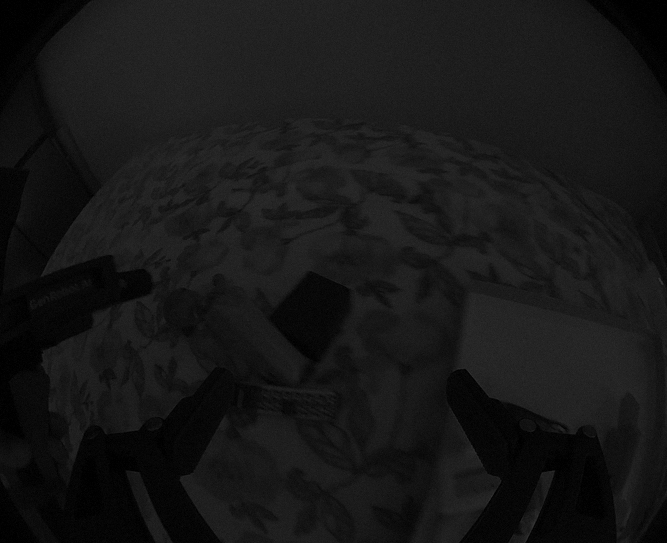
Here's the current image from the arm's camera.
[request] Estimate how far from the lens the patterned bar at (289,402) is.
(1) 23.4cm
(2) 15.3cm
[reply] 2
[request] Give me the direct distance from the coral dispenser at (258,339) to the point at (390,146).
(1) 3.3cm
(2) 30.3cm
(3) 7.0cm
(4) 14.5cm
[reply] 2
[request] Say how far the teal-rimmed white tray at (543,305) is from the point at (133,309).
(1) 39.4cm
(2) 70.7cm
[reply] 1
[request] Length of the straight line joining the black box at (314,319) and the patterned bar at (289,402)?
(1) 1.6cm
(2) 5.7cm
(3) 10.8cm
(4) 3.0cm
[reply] 2
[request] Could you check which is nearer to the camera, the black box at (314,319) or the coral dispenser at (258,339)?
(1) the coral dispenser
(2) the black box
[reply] 1
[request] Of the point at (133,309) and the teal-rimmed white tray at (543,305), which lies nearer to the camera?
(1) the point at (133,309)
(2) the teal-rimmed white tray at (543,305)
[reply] 2
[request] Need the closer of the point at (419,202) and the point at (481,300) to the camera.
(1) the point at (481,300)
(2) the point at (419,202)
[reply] 1
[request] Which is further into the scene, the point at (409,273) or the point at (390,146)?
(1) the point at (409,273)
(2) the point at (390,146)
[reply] 2
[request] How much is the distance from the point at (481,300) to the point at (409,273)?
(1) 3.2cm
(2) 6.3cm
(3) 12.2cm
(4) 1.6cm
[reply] 2
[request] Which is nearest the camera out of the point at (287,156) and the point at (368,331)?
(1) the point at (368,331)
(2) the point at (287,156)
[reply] 1
